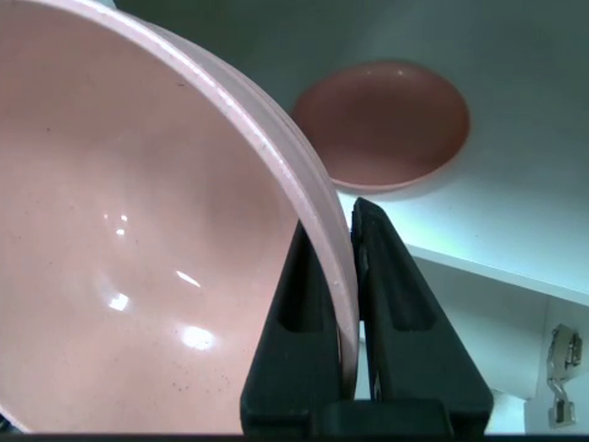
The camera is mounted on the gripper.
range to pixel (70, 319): 155 millimetres
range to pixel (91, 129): 142 millimetres
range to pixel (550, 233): 270 millimetres
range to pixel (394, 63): 375 millimetres
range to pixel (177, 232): 158 millimetres
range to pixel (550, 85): 335 millimetres
